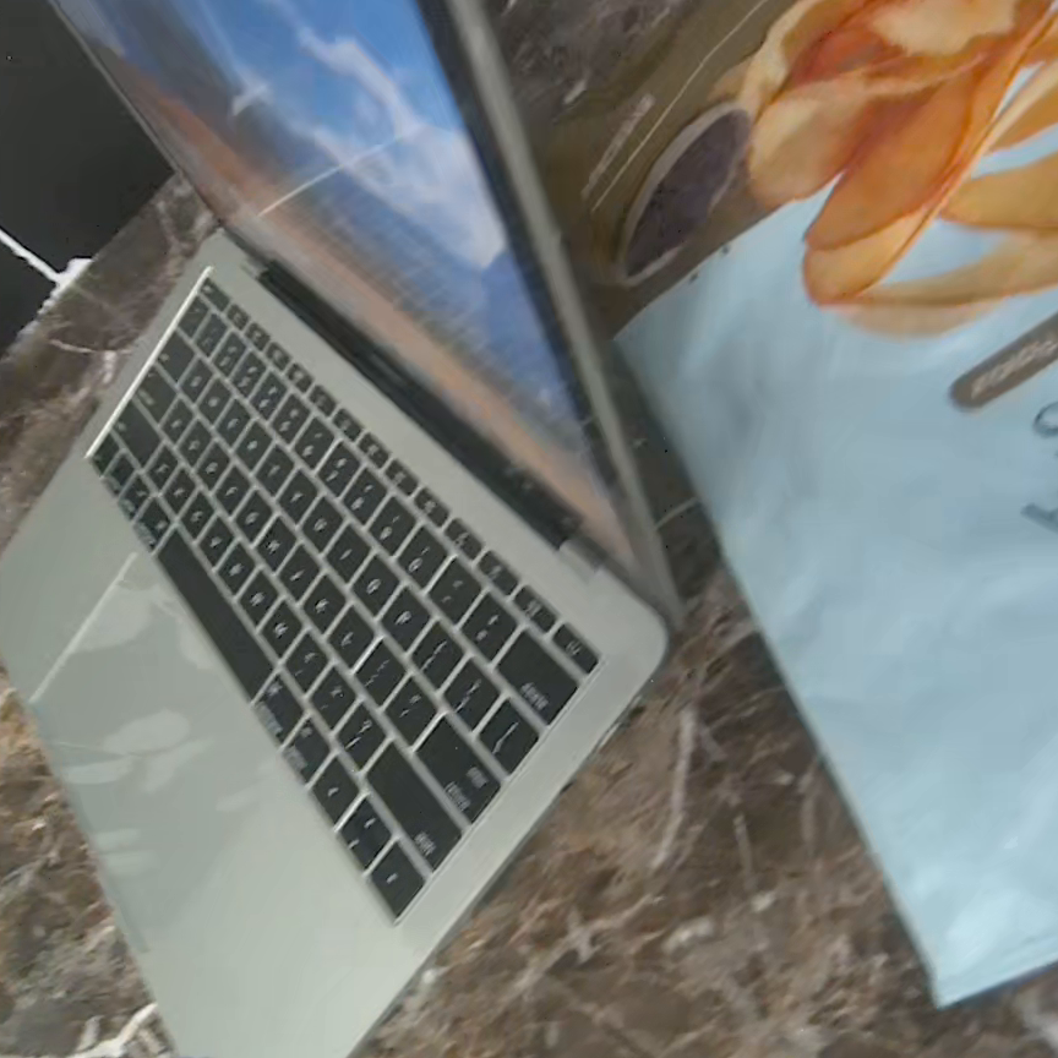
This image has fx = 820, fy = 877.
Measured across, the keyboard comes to 0.101m.
